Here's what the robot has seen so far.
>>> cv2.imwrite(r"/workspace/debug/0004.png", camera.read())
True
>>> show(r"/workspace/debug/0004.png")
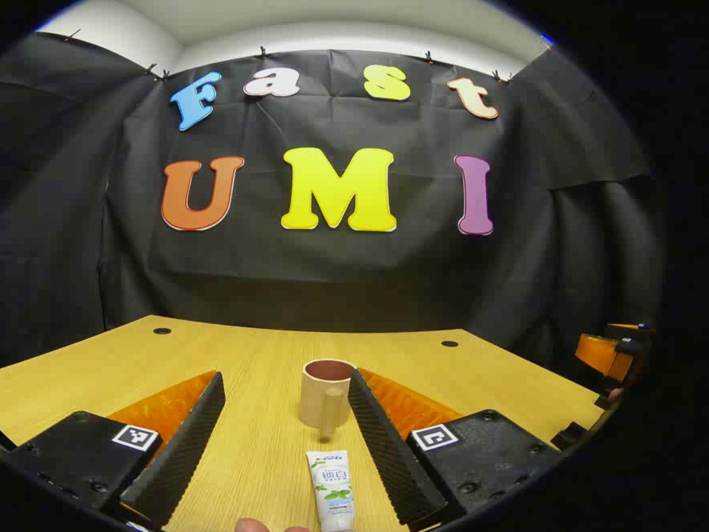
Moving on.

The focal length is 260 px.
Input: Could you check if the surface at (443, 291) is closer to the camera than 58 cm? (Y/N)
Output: N
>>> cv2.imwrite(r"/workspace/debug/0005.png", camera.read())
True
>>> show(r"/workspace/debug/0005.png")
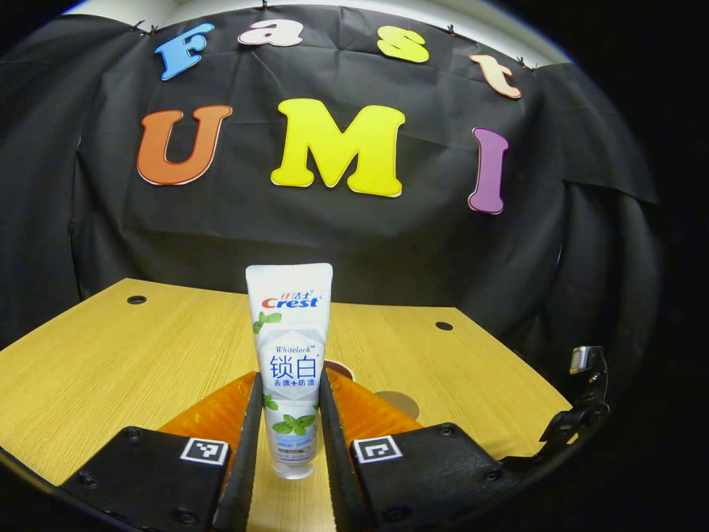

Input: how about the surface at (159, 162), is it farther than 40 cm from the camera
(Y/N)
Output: Y
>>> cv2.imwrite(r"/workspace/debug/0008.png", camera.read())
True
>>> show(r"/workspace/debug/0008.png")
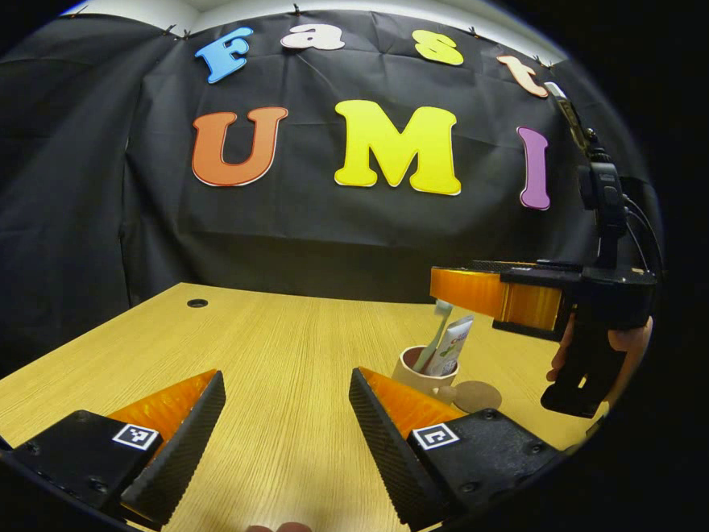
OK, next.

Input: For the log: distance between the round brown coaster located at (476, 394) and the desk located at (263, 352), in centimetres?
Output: 34.3 cm
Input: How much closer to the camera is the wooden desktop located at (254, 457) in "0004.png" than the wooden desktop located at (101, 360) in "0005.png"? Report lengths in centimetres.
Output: 3.3 cm
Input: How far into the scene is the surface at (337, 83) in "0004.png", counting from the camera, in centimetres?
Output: 82.8 cm
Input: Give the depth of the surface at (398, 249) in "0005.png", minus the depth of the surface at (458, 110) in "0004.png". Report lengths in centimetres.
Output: -16.4 cm
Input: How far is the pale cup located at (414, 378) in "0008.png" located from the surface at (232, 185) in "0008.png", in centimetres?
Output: 63.7 cm
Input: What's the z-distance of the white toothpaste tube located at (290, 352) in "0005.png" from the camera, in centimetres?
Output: 11.5 cm
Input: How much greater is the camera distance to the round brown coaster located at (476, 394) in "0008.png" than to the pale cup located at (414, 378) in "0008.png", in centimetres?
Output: 5.2 cm
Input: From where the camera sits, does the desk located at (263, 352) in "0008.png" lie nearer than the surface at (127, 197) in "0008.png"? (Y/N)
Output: Y
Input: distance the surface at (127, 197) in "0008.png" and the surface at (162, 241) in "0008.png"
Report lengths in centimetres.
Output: 20.0 cm
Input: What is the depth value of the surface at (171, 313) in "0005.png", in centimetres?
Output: 44.1 cm
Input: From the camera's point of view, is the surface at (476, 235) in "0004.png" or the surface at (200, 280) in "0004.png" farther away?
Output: the surface at (476, 235) in "0004.png"
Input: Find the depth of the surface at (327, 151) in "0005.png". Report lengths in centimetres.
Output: 58.5 cm
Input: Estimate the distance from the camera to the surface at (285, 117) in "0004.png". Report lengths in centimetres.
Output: 77.5 cm
